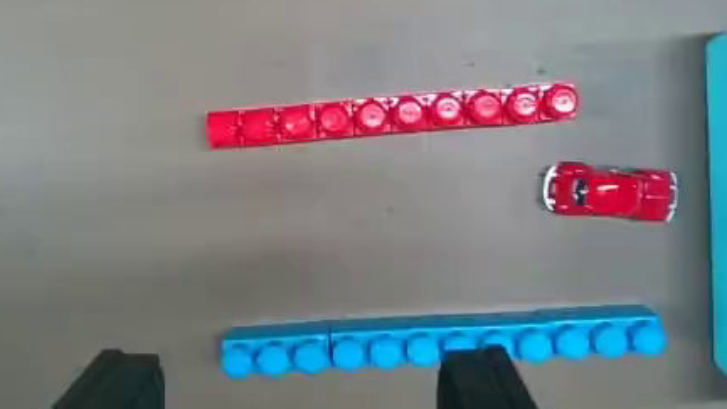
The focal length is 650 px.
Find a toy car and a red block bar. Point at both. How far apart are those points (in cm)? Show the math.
Toy car: pixel (578, 189), depth ≈ 56.8 cm
Red block bar: pixel (404, 113), depth ≈ 54.3 cm
Offset across the image ≈ 16.7 cm
Depth offset = 56.8 - 54.3 = 2.5 cm
Straight-line distance = √(offset across the image² + depth offset²) = √(16.7² + 2.5²) = 16.9 cm
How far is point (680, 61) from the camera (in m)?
0.576
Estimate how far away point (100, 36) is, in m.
0.591
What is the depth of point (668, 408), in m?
0.596
